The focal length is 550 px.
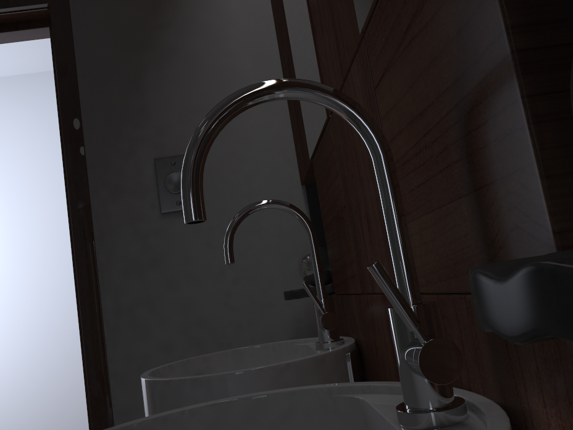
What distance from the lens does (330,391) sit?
0.62 metres

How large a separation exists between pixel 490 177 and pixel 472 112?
5 centimetres

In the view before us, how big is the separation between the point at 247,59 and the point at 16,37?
2.49ft

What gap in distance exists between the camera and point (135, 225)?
1560 millimetres

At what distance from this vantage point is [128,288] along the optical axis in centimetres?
153

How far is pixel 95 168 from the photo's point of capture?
5.17ft

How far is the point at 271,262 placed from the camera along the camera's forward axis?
5.14ft

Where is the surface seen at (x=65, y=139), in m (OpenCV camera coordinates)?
(-0.64, -0.22, 1.58)

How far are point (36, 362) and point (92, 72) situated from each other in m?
2.01

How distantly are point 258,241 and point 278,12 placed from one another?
0.65 metres

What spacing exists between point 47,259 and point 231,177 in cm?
193

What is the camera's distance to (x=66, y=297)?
3.06m

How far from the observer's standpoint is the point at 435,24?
445mm

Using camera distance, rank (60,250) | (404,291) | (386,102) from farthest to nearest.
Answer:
1. (60,250)
2. (386,102)
3. (404,291)

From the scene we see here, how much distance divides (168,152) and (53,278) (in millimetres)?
1838

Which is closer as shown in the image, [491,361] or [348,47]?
[491,361]

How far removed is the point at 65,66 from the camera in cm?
161

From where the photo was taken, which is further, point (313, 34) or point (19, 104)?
point (19, 104)

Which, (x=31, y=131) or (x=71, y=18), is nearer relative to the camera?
(x=71, y=18)

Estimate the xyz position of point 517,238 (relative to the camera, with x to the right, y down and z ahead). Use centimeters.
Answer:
(15, 2, 36)

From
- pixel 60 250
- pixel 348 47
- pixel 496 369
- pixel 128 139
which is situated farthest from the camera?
pixel 60 250

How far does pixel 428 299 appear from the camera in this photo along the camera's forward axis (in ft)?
1.88

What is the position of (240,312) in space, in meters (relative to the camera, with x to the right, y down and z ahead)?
(-0.13, 0.27, 1.54)
